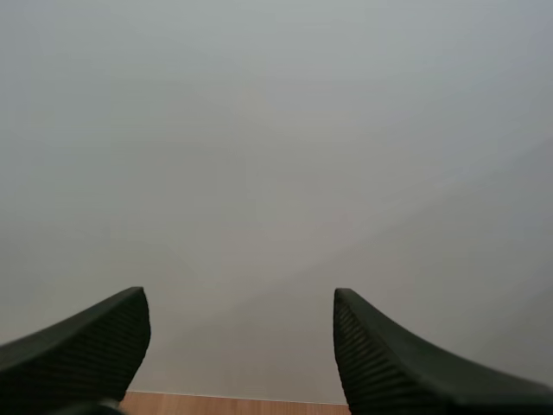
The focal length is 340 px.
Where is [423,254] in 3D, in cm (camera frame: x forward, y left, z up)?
(40.2, -17.5, -5.3)

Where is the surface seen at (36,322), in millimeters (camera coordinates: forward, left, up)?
(529, 386, -179)

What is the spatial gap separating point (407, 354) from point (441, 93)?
0.29 meters

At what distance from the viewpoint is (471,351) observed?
0.50 metres

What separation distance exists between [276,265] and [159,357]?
0.992 feet

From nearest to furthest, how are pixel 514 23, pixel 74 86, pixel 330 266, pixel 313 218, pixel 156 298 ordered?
1. pixel 514 23
2. pixel 74 86
3. pixel 313 218
4. pixel 330 266
5. pixel 156 298

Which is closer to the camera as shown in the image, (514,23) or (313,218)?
(514,23)

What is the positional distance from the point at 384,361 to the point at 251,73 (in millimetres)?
276

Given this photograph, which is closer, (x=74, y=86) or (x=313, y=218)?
(x=74, y=86)

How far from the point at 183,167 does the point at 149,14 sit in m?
0.14

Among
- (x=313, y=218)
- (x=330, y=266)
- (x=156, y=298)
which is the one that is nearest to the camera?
(x=313, y=218)

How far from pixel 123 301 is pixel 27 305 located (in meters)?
0.54

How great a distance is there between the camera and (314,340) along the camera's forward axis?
1.674ft

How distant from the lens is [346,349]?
9.9 cm

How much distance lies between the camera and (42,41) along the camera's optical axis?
29.0 cm

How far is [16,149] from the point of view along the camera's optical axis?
0.35 metres

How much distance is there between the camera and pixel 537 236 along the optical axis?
1.237 ft

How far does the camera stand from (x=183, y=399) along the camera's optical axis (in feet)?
2.04

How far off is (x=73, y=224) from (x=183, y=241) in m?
0.14

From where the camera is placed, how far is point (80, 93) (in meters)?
0.31

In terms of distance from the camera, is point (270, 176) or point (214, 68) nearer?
point (214, 68)

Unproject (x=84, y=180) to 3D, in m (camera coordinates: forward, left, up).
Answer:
(0.369, 0.216, 0.034)

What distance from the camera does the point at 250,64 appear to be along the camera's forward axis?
29.2 cm
